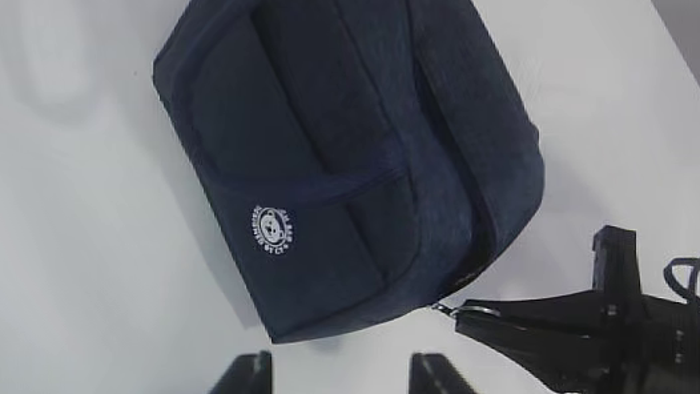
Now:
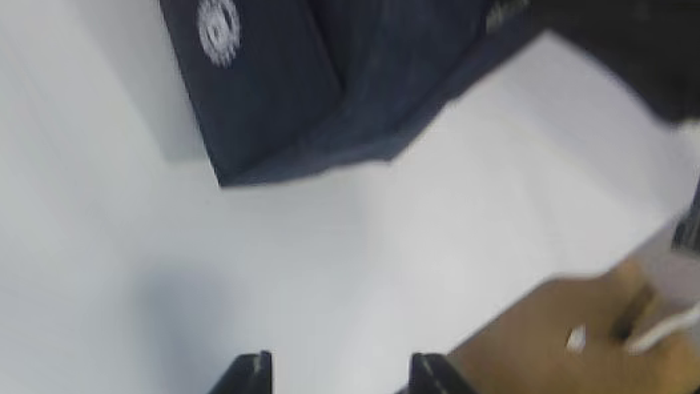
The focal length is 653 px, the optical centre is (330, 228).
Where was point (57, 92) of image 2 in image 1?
[99, 249]
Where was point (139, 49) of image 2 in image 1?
[169, 220]
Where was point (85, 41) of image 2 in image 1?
[128, 211]
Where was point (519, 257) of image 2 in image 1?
out of view
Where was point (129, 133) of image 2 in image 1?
[152, 286]
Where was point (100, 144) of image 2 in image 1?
[127, 293]
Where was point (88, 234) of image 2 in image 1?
[105, 369]
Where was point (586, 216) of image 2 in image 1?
[531, 389]
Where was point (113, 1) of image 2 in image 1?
[155, 182]
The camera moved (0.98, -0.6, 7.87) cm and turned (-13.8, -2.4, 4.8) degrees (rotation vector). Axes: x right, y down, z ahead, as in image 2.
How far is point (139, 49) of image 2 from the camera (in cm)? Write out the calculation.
In image 1: (169, 220)
Lens distortion: small
With the camera's turn undone = (169, 220) rotated by (13.8, 2.4, -4.8) degrees = (187, 73)
Shift in x = 187 - 139 = 48 px
Pixels from centre = 187 - 330 = -143 px
Depth = (focal length * move right - pixels from centre * move ahead) / shift = (653 * 0.98 - (-143) * 7.87) / 48 = (639.94 - (-1125.41)) / 48 = 1765.35 / 48 = 36.8 cm
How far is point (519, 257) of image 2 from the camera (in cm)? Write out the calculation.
In image 1: out of view, so can't triangulate
Depth ≈ 46.0 cm
